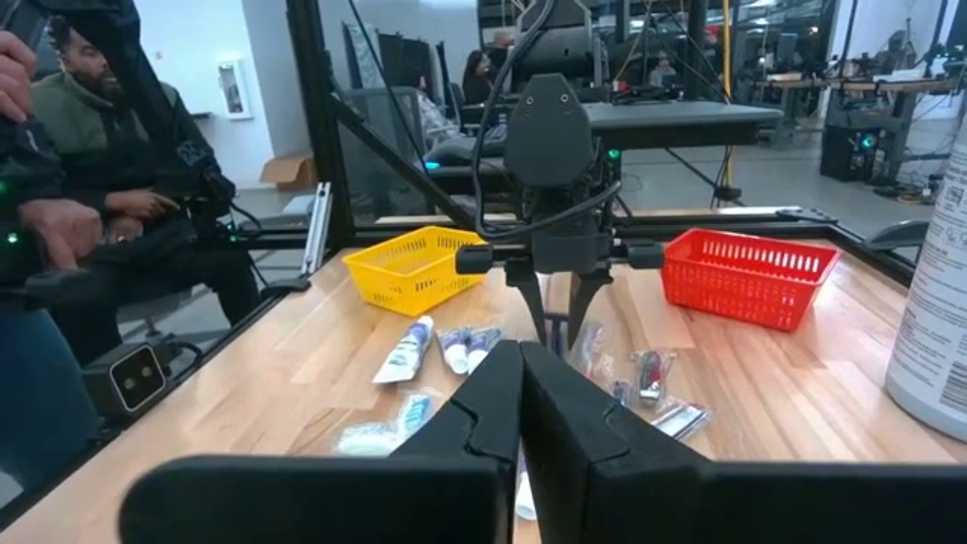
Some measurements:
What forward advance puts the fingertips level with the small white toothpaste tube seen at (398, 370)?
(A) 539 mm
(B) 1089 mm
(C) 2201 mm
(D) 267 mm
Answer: (D)
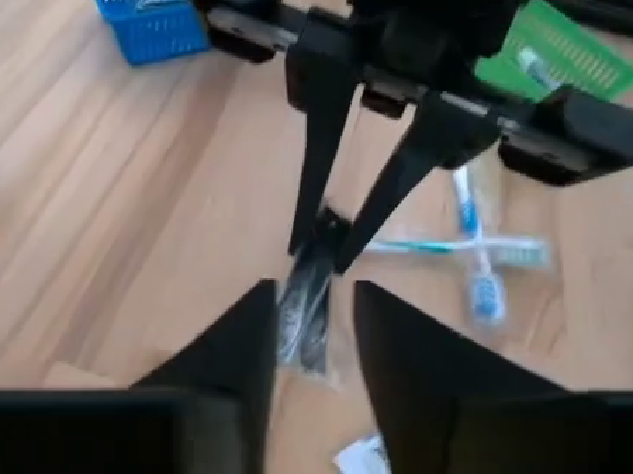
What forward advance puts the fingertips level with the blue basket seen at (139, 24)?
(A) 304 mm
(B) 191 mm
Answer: (A)
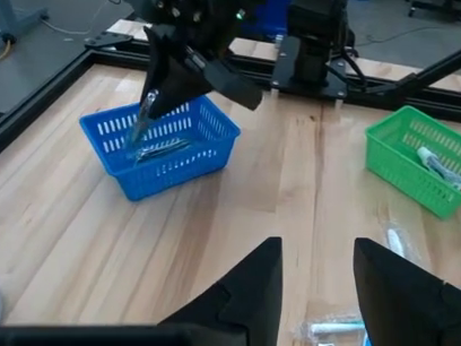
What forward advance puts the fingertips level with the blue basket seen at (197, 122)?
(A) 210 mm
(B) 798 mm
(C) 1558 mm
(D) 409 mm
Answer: (D)
